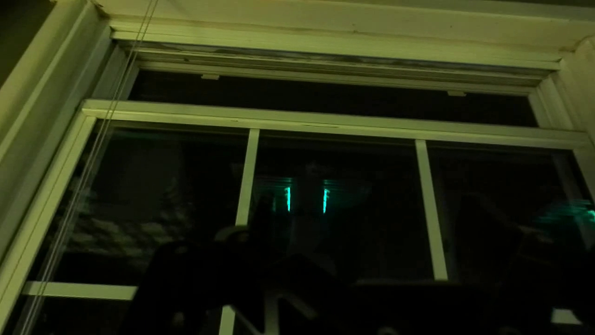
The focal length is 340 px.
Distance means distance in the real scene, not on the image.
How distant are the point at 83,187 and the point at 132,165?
0.076 metres

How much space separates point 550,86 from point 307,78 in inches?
17.99

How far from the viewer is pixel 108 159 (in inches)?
21.97

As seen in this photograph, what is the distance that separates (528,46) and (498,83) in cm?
7.5

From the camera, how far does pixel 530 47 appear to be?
2.005ft

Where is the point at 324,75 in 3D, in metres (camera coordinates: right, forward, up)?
(0.051, 0.645, 0.173)

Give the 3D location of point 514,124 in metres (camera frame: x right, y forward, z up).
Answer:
(0.408, 0.640, 0.080)

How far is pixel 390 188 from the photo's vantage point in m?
0.555

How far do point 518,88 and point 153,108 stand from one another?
68.6 cm

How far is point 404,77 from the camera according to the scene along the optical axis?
0.645 m

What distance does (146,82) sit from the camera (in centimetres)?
64.1

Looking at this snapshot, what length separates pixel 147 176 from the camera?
54.8 centimetres

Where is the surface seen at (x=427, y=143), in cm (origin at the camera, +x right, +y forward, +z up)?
(22.4, 58.9, 4.1)

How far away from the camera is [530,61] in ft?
2.070

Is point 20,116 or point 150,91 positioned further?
point 150,91

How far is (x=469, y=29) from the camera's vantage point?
0.575m

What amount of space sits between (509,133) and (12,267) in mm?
766

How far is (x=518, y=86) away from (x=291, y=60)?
1.464 feet

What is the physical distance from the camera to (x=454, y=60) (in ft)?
2.005
